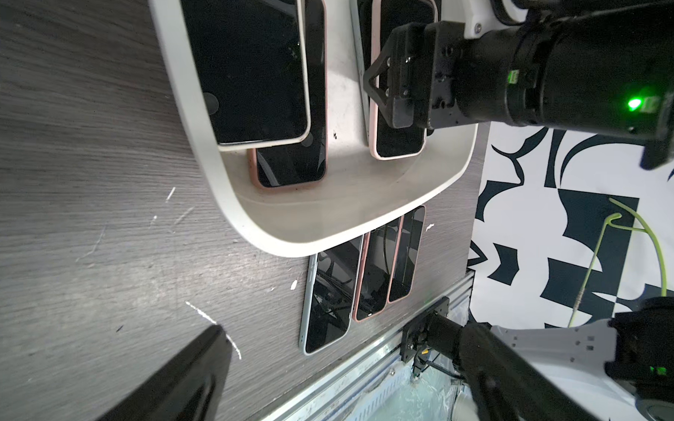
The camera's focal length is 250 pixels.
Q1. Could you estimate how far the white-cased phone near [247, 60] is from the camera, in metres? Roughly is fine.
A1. 0.15 m

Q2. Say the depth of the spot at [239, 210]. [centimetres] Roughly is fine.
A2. 12 cm

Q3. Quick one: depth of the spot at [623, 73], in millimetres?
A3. 102 mm

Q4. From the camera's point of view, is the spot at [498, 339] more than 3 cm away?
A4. yes

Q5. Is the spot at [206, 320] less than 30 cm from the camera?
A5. yes

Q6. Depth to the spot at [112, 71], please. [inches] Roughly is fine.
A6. 5 in

